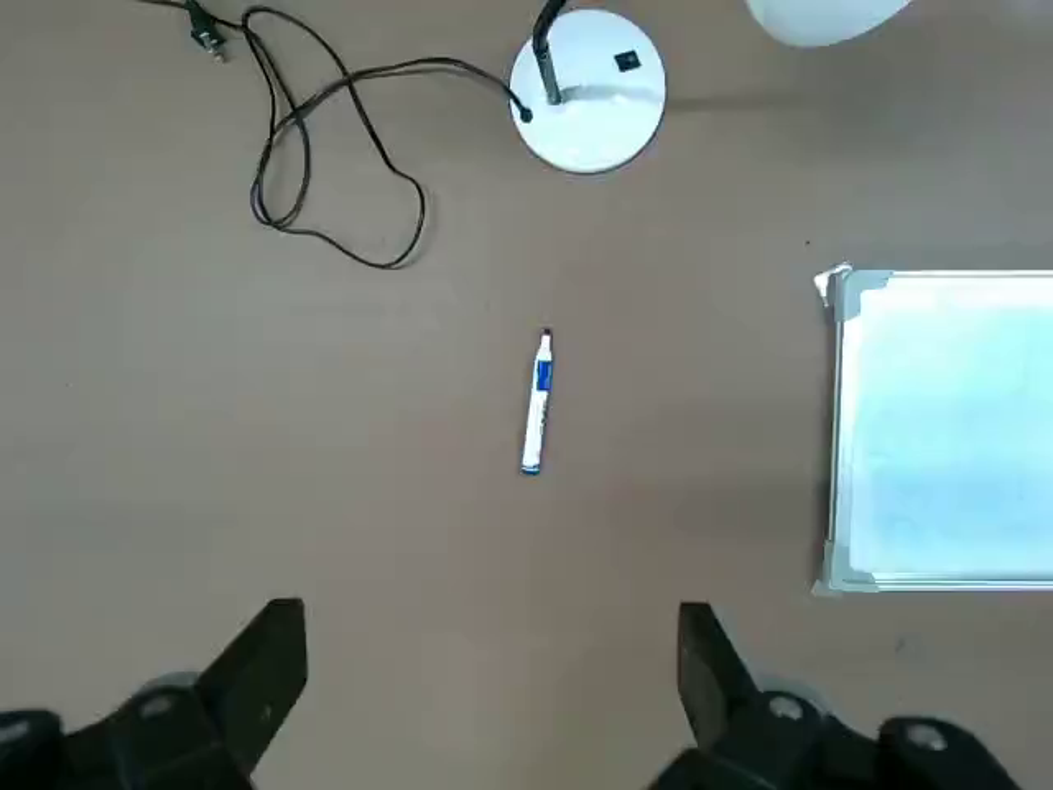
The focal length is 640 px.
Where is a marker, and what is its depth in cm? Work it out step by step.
Position in the image: (543, 361)
Edges: (529, 474), (547, 329)
Span in pixels = √((547 − 529)² + (474 − 329)²) = 146 px
Real span ≈ 13.6 cm
Depth = focal length × real span ÷ span in pixels = 640 × 13.6 ÷ 146 = 59.6 cm
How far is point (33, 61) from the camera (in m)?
0.596
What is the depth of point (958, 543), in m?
0.587
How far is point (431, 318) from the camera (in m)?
0.600
